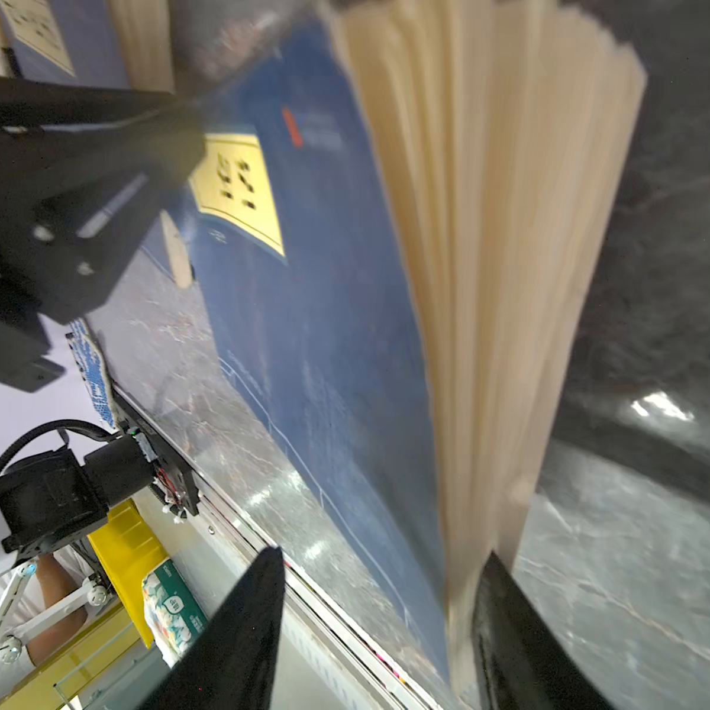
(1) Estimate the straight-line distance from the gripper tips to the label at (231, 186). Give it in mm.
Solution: The label at (231, 186) is 129 millimeters away.
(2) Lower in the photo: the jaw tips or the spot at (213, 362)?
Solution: The jaw tips are lower in the photo.
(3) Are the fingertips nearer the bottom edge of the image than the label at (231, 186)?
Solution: Yes.
